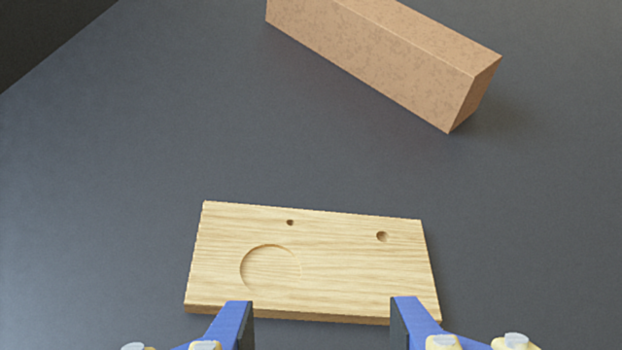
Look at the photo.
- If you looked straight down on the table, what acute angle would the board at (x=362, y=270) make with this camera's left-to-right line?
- 0 deg
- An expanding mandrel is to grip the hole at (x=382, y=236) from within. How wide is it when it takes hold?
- 0.9 cm
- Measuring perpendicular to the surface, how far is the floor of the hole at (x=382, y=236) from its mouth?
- 0.6 cm
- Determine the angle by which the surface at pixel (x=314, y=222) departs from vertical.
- 90 deg
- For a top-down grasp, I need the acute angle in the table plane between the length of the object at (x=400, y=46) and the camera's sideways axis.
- 42 deg
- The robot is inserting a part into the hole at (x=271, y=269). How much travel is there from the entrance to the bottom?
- 0.3 cm
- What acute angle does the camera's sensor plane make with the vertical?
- 45 deg
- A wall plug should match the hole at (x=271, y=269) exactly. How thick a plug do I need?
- 3.6 cm
